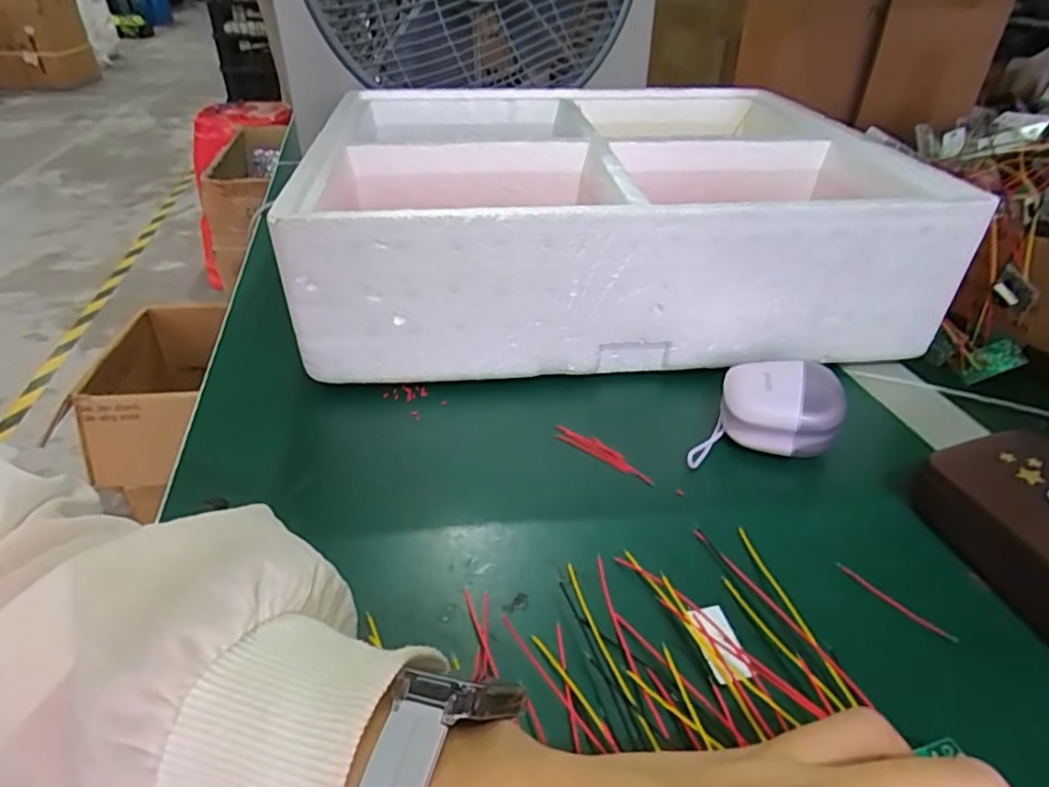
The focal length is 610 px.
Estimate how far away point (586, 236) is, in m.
0.409
